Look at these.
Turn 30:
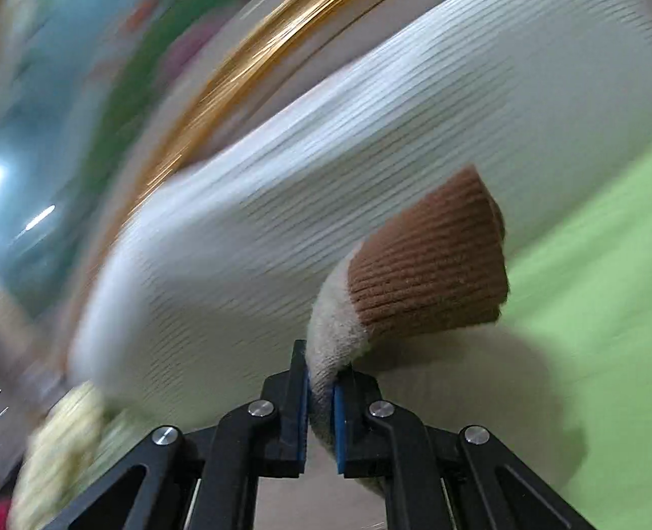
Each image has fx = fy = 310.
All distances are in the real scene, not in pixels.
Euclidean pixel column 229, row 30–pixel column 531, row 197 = 17.8 in
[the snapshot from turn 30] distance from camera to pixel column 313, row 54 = 12.8 in
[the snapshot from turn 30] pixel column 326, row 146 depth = 11.6 in
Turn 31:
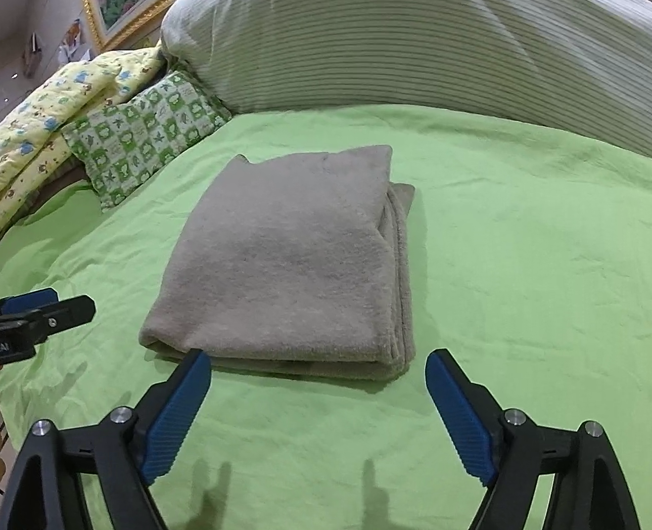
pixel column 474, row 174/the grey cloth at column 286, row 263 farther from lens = pixel column 474, row 174
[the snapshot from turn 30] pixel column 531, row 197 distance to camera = 11.4 in
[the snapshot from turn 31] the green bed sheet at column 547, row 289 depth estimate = 9.1 in
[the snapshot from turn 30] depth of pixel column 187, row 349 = 15.7 in
